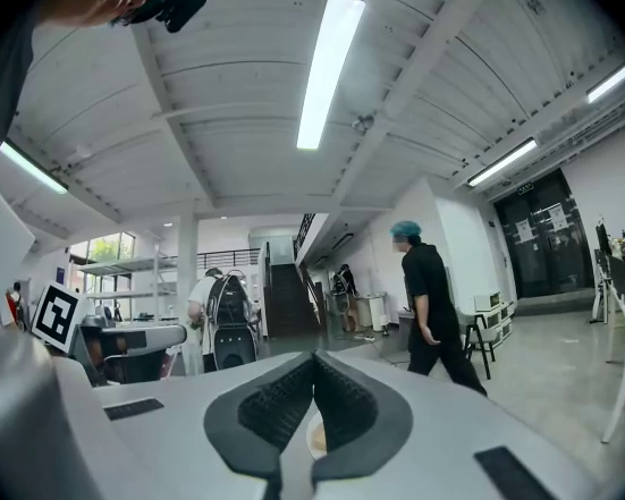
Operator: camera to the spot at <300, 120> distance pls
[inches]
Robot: 49.0 inches
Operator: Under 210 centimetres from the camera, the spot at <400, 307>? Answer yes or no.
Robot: no
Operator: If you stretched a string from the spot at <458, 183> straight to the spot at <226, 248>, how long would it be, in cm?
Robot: 675.3 centimetres
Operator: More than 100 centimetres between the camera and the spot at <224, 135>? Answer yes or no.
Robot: yes
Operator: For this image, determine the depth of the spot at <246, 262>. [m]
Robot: 6.022 metres
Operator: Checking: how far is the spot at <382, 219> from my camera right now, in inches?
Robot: 154.3 inches
